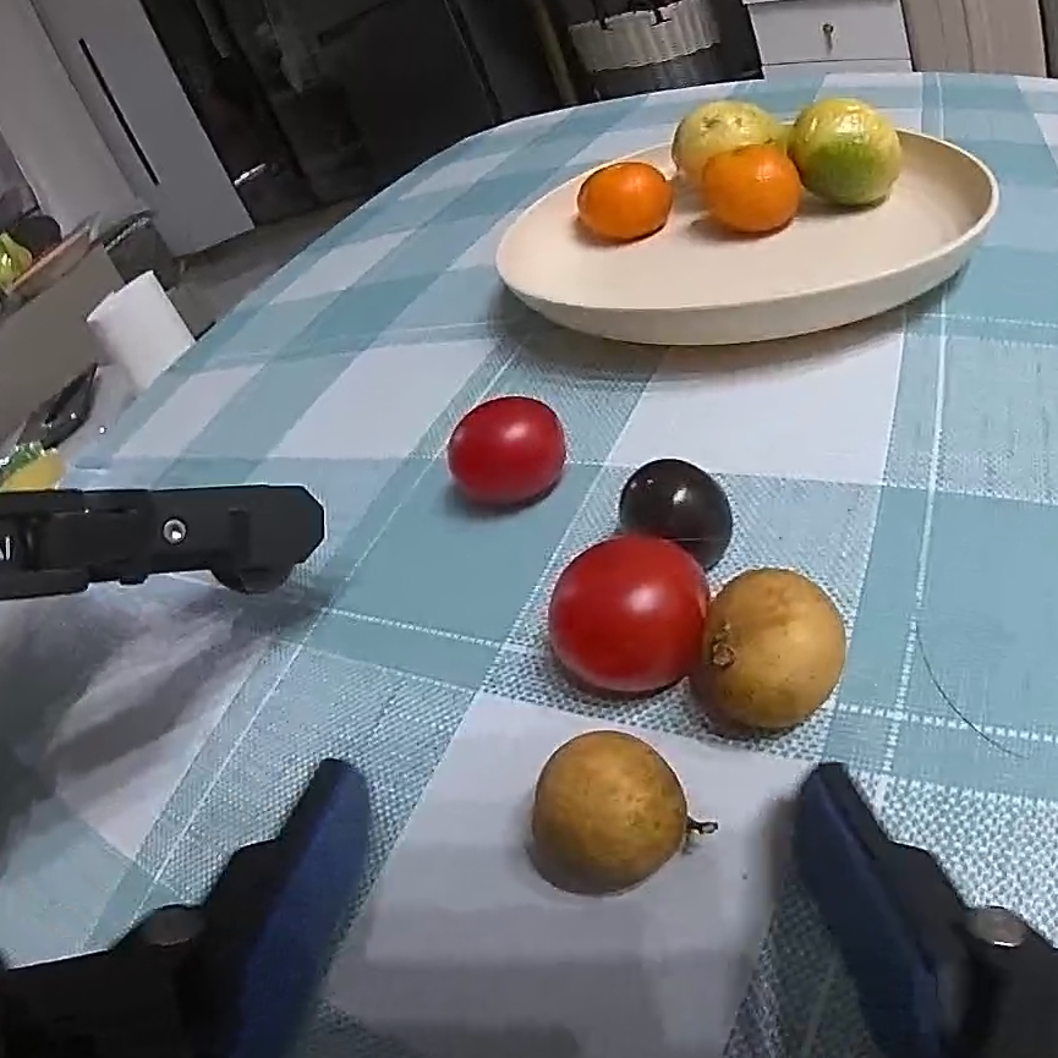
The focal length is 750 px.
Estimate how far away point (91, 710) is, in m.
0.211
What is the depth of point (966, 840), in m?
0.112
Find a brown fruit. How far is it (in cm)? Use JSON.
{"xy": [609, 811], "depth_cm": 11.5}
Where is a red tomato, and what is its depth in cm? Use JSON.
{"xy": [629, 614], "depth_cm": 13.6}
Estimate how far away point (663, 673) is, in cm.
14.0
